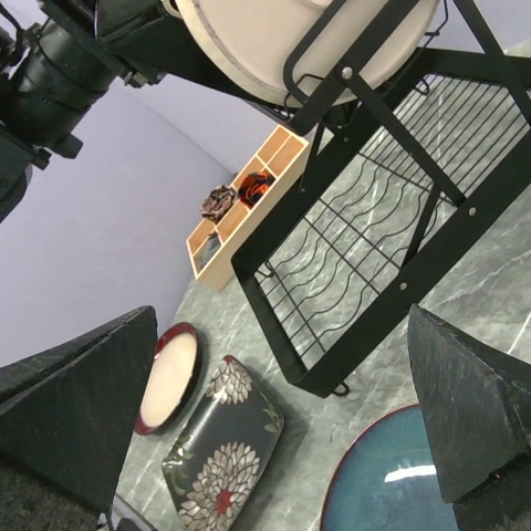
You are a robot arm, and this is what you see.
(1) Figure out whether the round teal plate @ (383, 487) lies left or right of the hand. Answer in JSON.
Solution: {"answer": "right"}
(2) Is the round cream plate @ (248, 38) sitting left or right of the fingertips? Answer in JSON.
Solution: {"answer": "left"}
(3) The round cream plate @ (248, 38): still ahead of the fingertips after they advance 10 centimeters in the direction they face? Answer in JSON.
Solution: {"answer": true}
(4) distance from camera to the round teal plate @ (383, 487)? Measure in cm. Answer in JSON.
Solution: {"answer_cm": 37.9}
